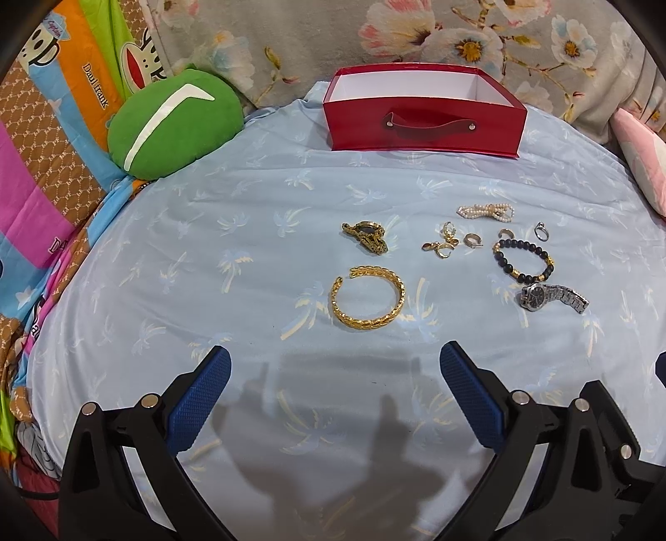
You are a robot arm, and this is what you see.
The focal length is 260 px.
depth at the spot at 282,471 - 12.5 centimeters
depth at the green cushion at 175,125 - 43.8 centimeters
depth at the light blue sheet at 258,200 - 32.5 centimeters
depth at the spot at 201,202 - 35.1 centimeters
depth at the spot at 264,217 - 29.7 centimeters
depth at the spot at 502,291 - 18.6 centimeters
